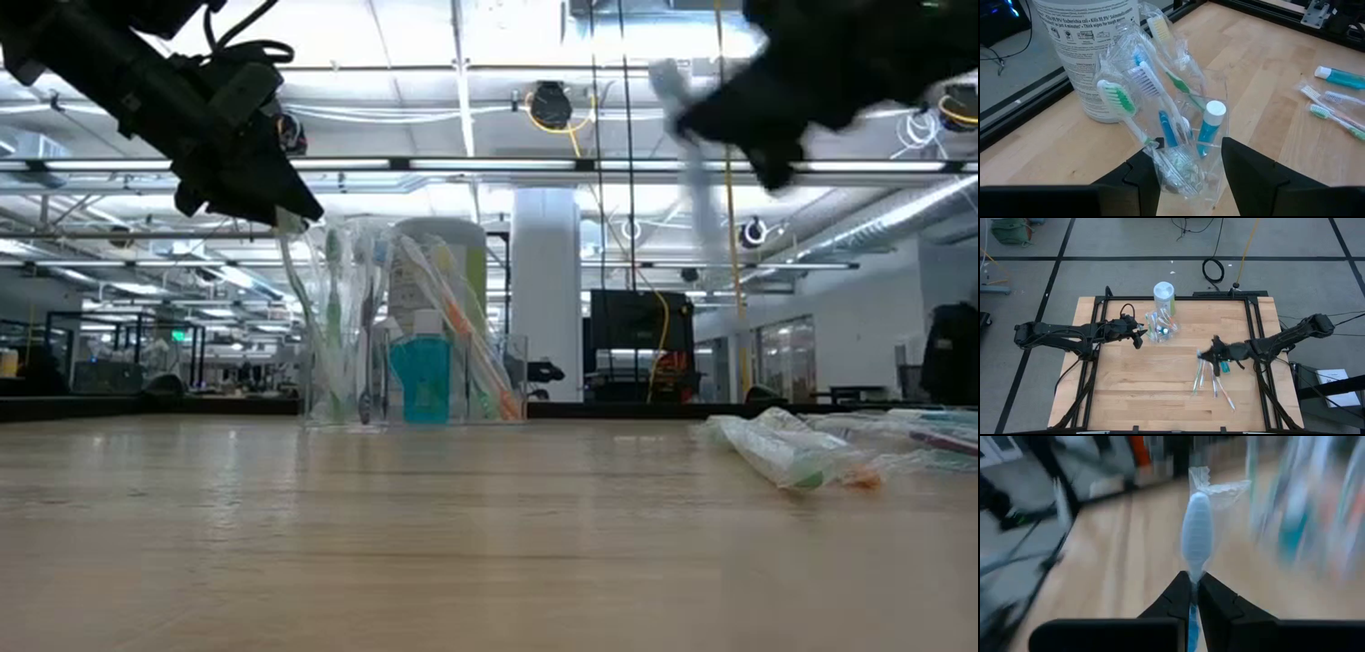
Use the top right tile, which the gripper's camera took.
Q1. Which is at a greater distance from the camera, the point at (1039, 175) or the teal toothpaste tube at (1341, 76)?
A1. The teal toothpaste tube at (1341, 76)

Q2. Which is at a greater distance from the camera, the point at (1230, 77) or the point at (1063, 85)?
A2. The point at (1230, 77)

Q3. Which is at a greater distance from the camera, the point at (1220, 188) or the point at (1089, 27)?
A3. The point at (1220, 188)

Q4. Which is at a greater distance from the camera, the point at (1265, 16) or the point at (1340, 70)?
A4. The point at (1265, 16)

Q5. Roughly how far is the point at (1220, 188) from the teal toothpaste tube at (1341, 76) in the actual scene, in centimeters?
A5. ~34.9 centimetres

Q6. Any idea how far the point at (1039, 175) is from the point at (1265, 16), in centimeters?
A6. ~63.8 centimetres

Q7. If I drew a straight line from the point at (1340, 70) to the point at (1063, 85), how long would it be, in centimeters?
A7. ~53.6 centimetres

